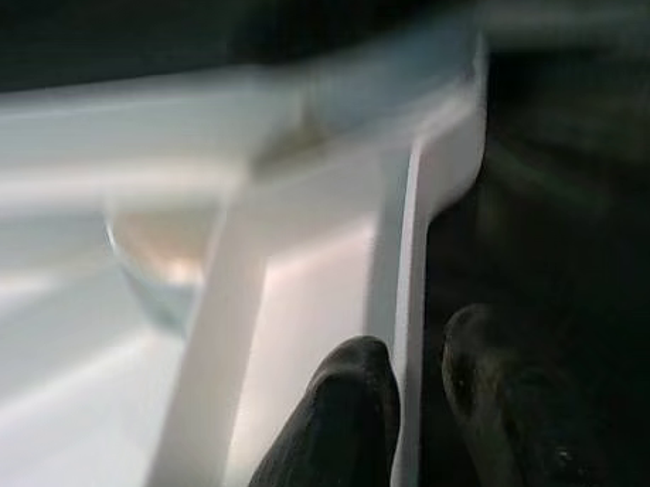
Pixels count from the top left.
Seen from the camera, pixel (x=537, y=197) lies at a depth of 7.2 in.
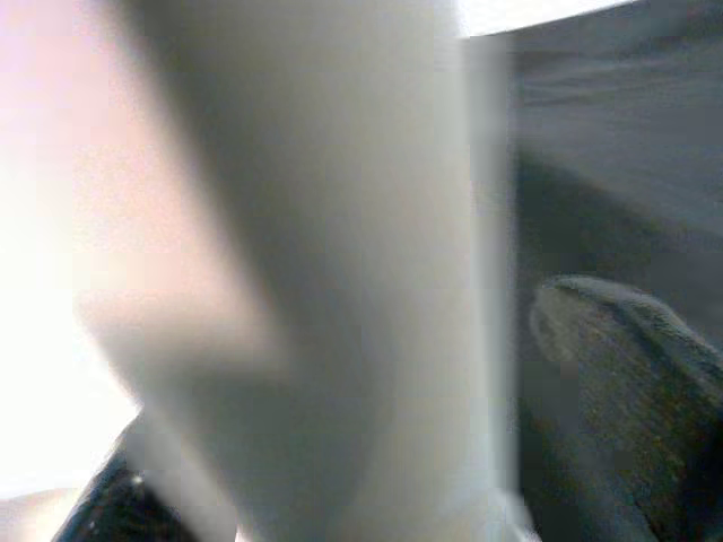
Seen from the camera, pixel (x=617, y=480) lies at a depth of 2.8 in.
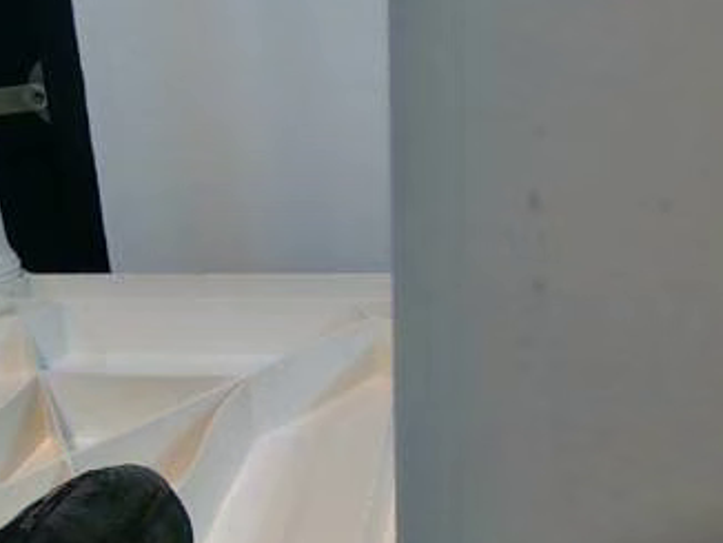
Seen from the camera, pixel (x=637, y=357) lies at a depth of 2.3 in.
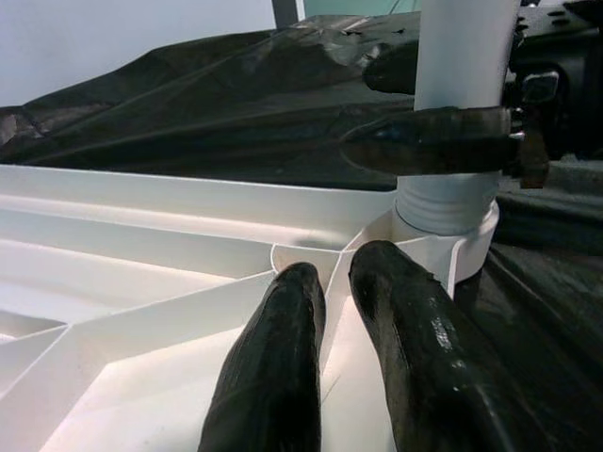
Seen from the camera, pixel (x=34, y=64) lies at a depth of 18.9 in.
